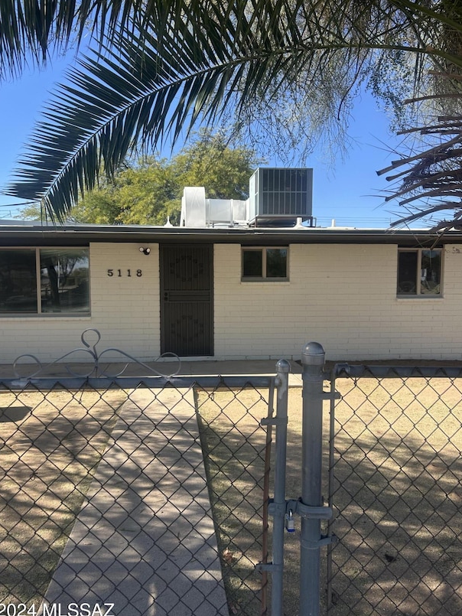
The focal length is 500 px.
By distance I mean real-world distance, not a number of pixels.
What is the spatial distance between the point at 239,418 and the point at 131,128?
455 centimetres

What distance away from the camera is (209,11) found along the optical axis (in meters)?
2.98

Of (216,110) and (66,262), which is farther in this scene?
(66,262)

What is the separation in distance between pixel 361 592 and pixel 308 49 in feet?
10.9

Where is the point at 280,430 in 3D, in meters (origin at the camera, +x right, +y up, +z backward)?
(0.18, -0.45, -1.83)

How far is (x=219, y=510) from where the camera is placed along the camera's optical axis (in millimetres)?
3935

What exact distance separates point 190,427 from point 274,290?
221 inches

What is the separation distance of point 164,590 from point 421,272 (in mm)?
10602

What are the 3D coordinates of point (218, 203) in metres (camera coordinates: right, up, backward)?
(-0.34, 2.82, -13.64)

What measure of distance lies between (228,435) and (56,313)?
6.16 metres

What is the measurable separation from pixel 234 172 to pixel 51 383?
42.5ft

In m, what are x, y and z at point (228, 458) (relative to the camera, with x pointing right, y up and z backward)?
(-0.03, -1.53, -5.10)

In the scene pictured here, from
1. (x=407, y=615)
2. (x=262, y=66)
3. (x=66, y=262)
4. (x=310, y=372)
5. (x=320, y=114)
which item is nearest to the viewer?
(x=310, y=372)

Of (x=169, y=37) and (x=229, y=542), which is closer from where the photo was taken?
(x=169, y=37)

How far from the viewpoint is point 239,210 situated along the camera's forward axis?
14084mm

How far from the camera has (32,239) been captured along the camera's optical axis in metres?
10.3

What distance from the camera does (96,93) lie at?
9.33 ft

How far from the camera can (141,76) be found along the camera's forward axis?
9.42 feet

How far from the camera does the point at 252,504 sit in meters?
4.05

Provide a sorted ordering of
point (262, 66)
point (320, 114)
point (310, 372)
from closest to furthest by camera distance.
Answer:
point (310, 372) → point (262, 66) → point (320, 114)

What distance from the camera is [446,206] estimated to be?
8.51 ft

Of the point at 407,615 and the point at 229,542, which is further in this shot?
the point at 229,542

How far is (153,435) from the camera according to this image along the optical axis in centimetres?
590
